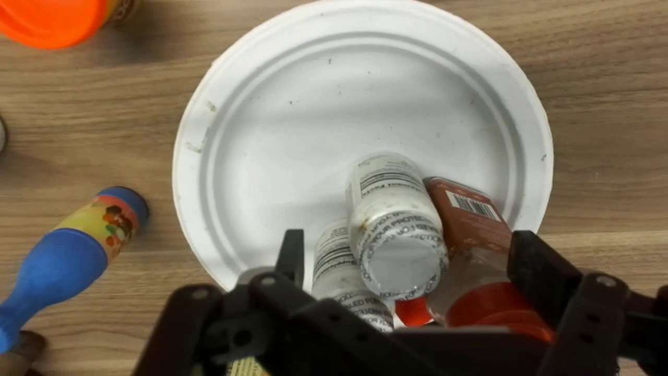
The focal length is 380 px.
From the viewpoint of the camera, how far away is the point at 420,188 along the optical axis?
0.196 metres

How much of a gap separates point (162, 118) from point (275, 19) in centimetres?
9.1

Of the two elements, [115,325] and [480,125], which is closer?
[480,125]

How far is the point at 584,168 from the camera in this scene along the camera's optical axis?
0.775 feet

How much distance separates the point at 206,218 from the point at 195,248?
2.3cm

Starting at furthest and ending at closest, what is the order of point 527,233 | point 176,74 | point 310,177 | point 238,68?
point 310,177 > point 176,74 > point 238,68 > point 527,233

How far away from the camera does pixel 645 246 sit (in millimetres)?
262

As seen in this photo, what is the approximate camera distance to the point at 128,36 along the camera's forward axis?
0.202 meters

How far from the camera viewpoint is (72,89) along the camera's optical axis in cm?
21.4

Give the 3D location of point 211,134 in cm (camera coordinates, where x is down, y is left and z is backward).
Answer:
(-3.0, 6.8, -20.8)

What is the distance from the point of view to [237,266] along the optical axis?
0.255 metres

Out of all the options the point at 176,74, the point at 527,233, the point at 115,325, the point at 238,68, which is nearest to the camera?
the point at 527,233

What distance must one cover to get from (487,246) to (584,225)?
0.130 m

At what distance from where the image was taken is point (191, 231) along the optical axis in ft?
0.756

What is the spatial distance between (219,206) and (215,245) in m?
0.025

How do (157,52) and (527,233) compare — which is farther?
(157,52)

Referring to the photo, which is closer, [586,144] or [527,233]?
[527,233]

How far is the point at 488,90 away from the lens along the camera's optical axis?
0.654 feet

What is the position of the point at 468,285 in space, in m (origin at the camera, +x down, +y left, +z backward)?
(0.039, -0.054, -0.156)

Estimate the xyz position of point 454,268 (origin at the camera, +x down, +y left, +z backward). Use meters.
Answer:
(0.034, -0.052, -0.167)

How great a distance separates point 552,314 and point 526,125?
10.9cm

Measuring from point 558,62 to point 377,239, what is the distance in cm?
14.5

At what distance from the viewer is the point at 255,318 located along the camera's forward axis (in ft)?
0.367
